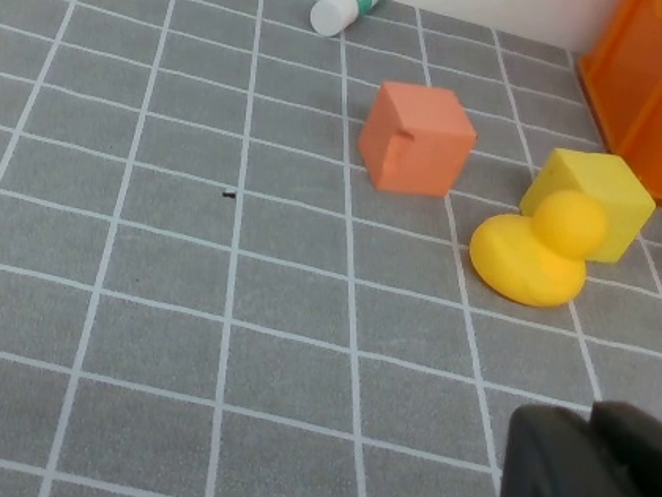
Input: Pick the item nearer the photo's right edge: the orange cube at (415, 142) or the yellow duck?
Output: the yellow duck
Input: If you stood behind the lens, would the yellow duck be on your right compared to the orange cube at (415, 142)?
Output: yes
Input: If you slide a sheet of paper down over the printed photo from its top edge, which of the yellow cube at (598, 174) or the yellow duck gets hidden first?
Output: the yellow cube
